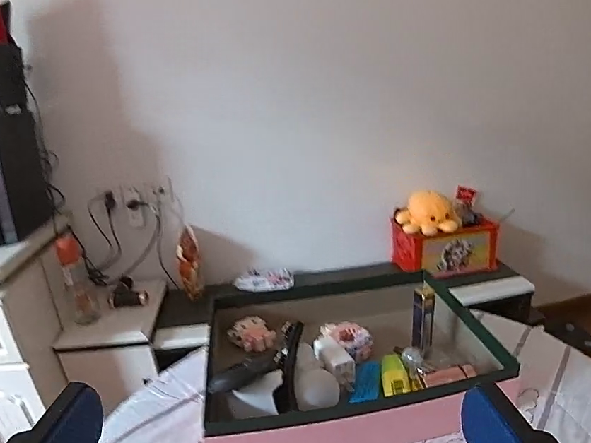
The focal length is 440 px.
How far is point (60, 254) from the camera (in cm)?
111.8
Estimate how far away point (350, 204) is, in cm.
146.6
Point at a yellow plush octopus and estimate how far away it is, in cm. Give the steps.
Pixel: (428, 213)
Endpoints: (396, 213), (454, 213)
Span in pixels = 454 − 396 = 58 px
Physical span ≈ 18.7 cm
Distance from the camera = focal length × physical span / span in pixels = 440 × 18.7 / 58 = 141.9 cm
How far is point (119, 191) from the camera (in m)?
1.374
